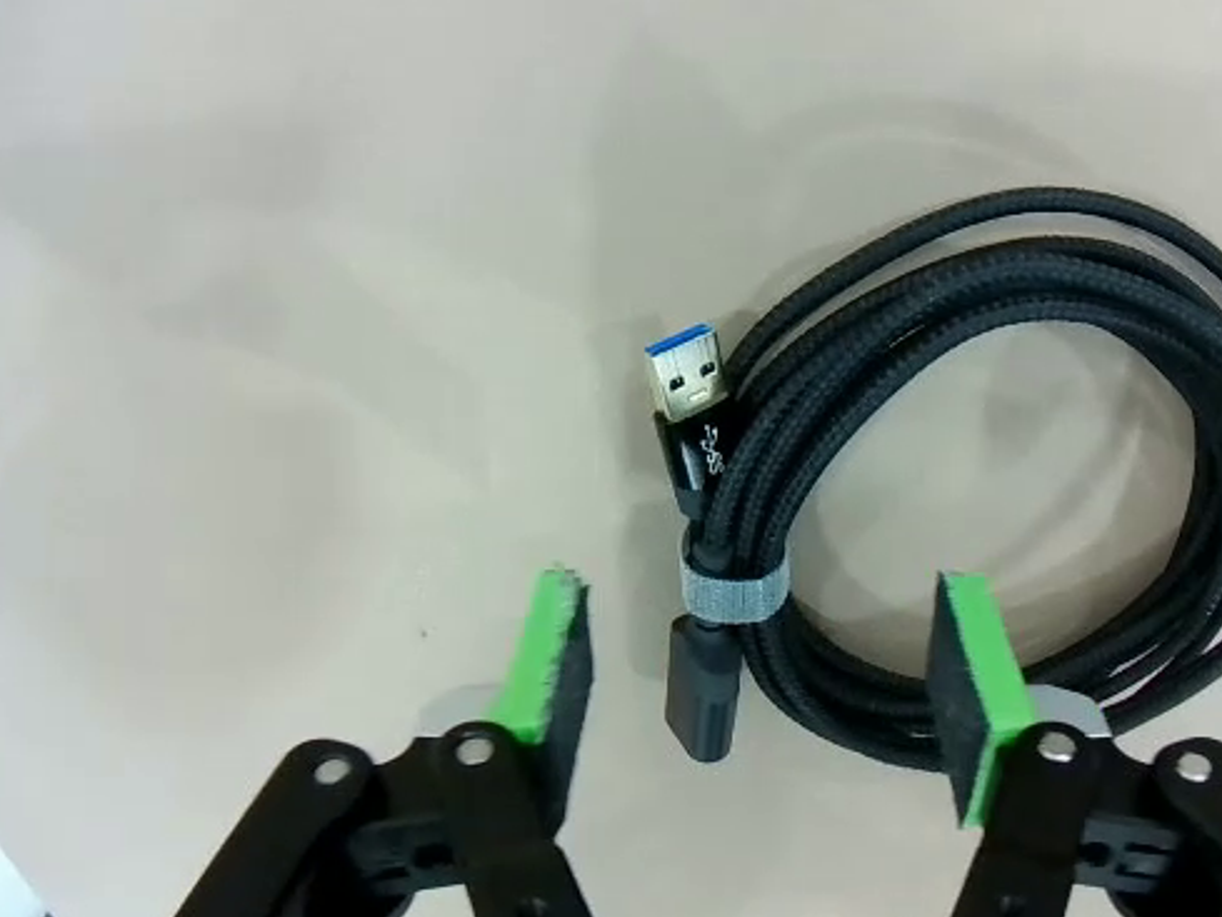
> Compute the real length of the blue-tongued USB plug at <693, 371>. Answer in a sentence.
Along its longest axis, the blue-tongued USB plug at <693, 371> measures 28 millimeters.
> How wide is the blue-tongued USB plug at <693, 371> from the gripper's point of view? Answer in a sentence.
The width across the blue-tongued USB plug at <693, 371> works out to 13 millimeters.
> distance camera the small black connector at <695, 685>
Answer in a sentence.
Looking through the camera, the small black connector at <695, 685> is about 169 millimeters away.
